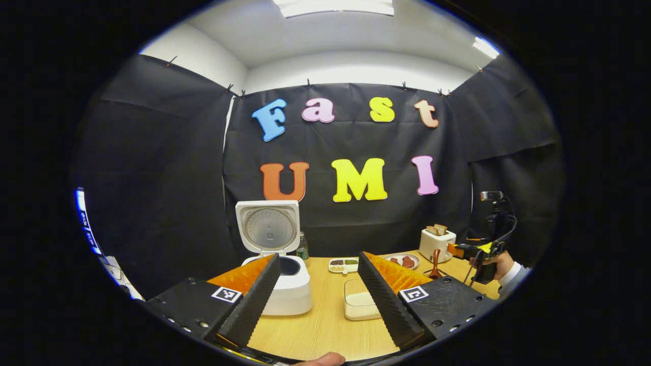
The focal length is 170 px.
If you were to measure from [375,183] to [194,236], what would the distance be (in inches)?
44.40

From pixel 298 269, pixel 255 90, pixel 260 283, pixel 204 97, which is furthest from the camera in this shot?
pixel 255 90

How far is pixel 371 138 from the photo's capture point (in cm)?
95.2

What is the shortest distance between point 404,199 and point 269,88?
54.99 inches

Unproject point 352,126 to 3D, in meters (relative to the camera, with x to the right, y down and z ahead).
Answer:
(0.173, -0.427, 0.971)

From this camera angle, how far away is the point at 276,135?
993 millimetres

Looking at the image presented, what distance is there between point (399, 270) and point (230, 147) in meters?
1.176

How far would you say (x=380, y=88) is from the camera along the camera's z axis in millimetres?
973

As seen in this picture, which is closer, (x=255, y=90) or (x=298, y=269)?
(x=298, y=269)

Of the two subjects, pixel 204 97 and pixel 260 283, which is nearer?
pixel 260 283

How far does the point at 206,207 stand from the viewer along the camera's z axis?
0.767m

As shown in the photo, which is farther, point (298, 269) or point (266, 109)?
point (266, 109)

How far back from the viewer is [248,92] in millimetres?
1073

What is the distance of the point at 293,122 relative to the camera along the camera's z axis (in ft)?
3.269

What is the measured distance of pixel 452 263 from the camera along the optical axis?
485 mm

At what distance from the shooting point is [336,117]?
98.3cm

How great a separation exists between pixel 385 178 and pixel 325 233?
0.518 m

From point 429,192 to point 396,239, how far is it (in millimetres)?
387

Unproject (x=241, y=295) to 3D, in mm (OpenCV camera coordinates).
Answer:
(-49, 73, 64)

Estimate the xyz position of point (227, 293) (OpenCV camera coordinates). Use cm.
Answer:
(-5.6, 7.0, 6.0)

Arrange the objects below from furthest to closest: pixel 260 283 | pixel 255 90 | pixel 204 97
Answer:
pixel 255 90
pixel 204 97
pixel 260 283

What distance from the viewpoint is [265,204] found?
0.506 m

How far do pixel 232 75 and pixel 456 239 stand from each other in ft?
7.800
